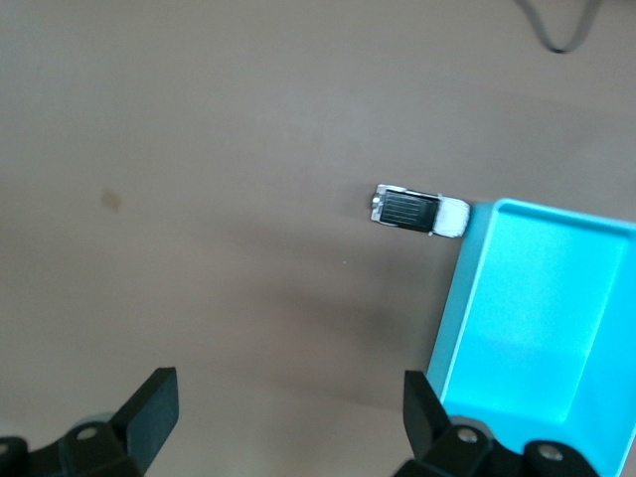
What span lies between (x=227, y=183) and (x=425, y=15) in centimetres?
34.6

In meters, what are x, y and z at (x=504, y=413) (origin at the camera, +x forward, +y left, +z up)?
(0.574, -0.277, -0.262)

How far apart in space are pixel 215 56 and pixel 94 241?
0.32 meters

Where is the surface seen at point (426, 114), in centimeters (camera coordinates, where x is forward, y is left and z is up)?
(51.7, -14.3, 16.9)

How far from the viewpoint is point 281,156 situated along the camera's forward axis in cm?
53.6

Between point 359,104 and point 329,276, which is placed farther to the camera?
point 329,276

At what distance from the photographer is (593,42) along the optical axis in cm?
49.0

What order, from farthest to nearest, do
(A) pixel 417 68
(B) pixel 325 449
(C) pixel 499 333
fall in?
(B) pixel 325 449 → (C) pixel 499 333 → (A) pixel 417 68

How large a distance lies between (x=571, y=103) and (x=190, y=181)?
1.736ft

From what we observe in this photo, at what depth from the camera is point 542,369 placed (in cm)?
56.5

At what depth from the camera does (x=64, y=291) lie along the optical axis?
588mm

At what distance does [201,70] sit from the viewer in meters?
0.52

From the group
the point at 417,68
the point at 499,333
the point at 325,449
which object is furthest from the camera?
the point at 325,449

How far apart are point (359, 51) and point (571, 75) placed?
0.917ft

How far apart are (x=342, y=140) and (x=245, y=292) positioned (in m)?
0.26

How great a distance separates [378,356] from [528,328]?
222 millimetres

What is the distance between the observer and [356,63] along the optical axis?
1.674ft

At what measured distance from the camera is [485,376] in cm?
57.2

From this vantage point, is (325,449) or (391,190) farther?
(325,449)

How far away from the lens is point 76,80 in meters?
0.54

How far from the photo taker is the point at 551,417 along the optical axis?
22.65 inches

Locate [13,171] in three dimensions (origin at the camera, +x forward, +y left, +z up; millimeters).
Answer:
(561, 452, 101)

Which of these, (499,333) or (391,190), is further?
(499,333)
